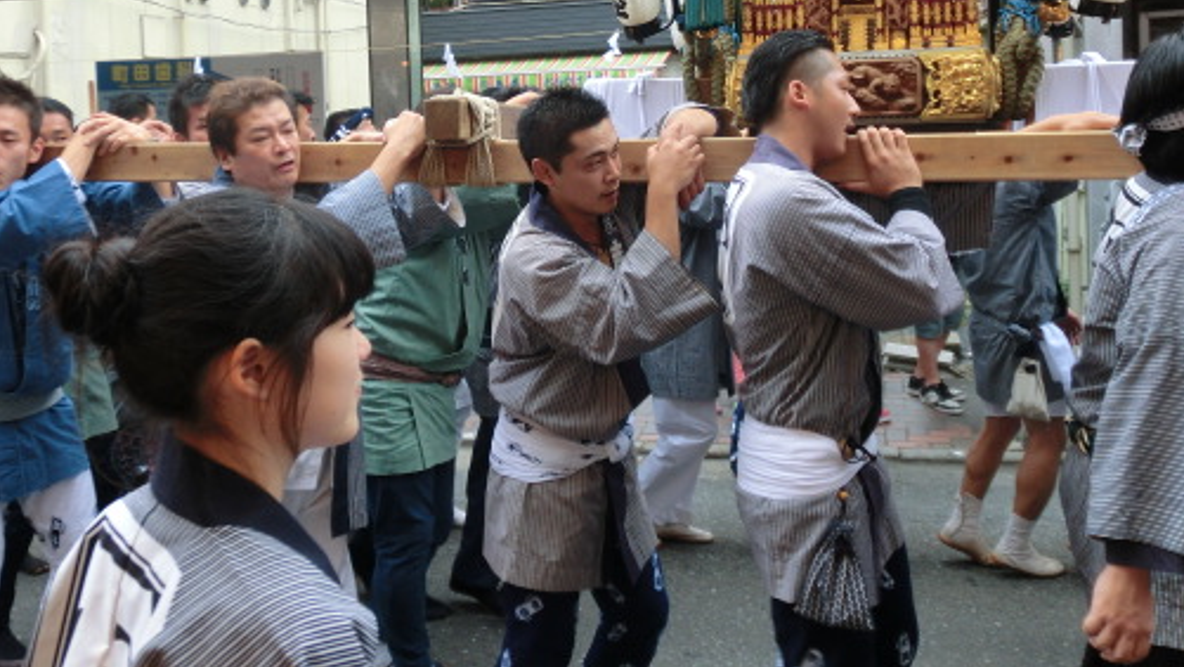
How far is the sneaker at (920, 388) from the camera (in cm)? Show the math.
Opposite edges: (907, 385), (965, 398)
Actual size across the view: about 29.9 cm
Size in the image = sqrt((965 - 907)^2 + (398 - 385)^2) = 59 px
Focal length: about 1220 px
Depth = focal length * actual size / size in the image = 1220 * 29.9 / 59 = 618.3 cm
